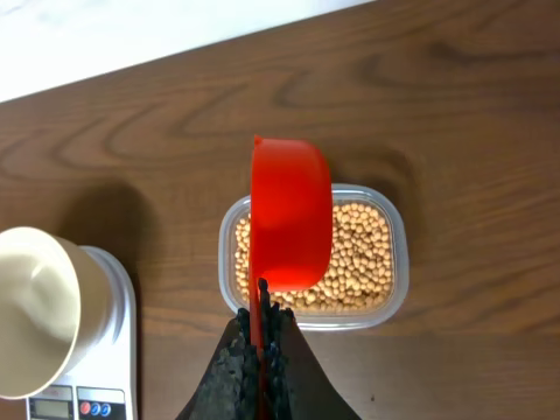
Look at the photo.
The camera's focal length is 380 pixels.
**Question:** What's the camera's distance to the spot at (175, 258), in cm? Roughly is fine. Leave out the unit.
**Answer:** 44

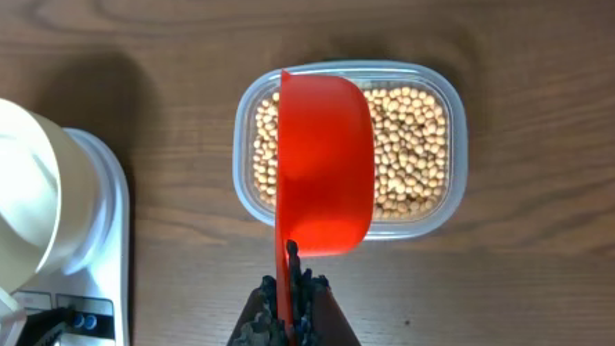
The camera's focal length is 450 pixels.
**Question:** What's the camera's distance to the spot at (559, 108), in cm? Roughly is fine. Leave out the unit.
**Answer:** 35

